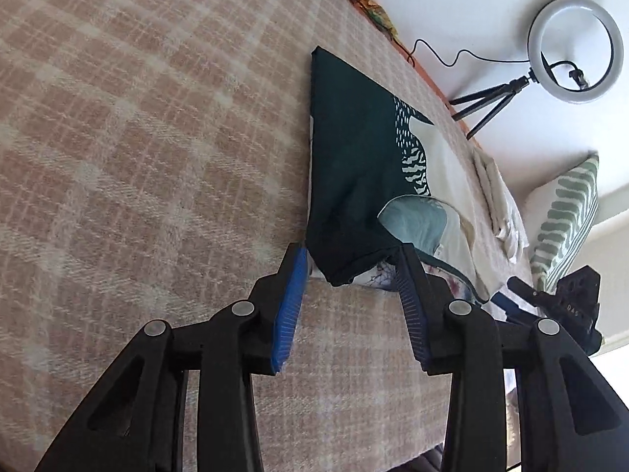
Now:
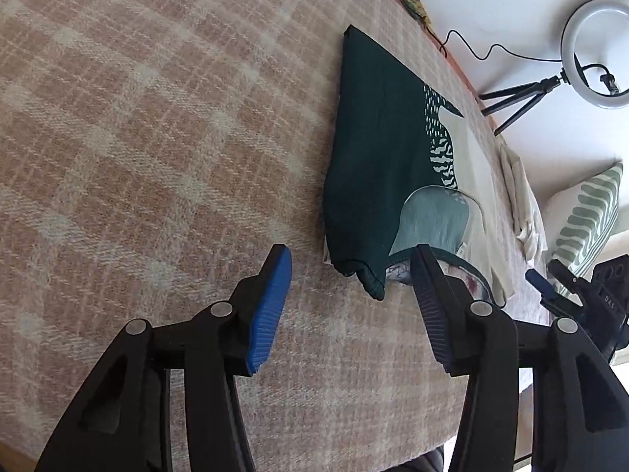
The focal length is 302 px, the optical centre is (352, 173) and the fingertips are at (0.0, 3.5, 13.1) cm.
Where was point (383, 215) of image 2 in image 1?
[361, 226]
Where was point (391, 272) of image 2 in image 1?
[373, 280]
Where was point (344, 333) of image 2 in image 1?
[332, 342]
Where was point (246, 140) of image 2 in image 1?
[224, 166]
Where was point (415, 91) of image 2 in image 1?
[385, 105]
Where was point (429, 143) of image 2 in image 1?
[400, 154]
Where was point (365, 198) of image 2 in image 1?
[341, 213]
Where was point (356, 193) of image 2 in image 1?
[334, 208]
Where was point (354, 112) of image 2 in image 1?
[326, 131]
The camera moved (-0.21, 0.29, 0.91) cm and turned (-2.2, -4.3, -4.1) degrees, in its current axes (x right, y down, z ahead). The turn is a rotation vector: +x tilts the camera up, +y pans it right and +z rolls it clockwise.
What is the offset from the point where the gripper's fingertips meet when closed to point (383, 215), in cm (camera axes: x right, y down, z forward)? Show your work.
Match in image 1: (361, 226)
Lens distortion: small
Corrected for the turn = (361, 226) rotated by (2.2, 4.3, 4.1) degrees = (380, 216)
Parallax in x = 380 - 383 = -3 px, too small to triangulate
Estimated depth ≈ 18.1 cm
Right of the camera = (x - centre x) · depth / focal length = (383 - 352) · 18.1 / 302 = 1.9 cm
Down from the camera = (y - centre y) · depth / focal length = (215 - 173) · 18.1 / 302 = 2.5 cm
Offset = (right, down, depth) - fingertips = (1.9, 2.5, 18.1) - (0.0, 3.5, 13.1) = (1.9, -1.0, 5.0) cm
Would the fingertips close on that exact spot? no
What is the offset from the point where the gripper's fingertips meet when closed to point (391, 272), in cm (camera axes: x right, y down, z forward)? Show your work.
Match in image 1: (373, 280)
Lens distortion: small
Corrected for the turn = (373, 280) rotated by (2.2, 4.3, 4.1) degrees = (388, 270)
Parallax in x = 388 - 391 = -3 px, too small to triangulate
Estimated depth ≈ 17.4 cm
Right of the camera ≈ 2.3 cm
Down from the camera ≈ 6.0 cm
Offset = (right, down, depth) - fingertips = (2.3, 6.0, 17.4) - (0.0, 3.5, 13.1) = (2.3, 2.5, 4.3) cm
Would the fingertips close on that exact spot? no
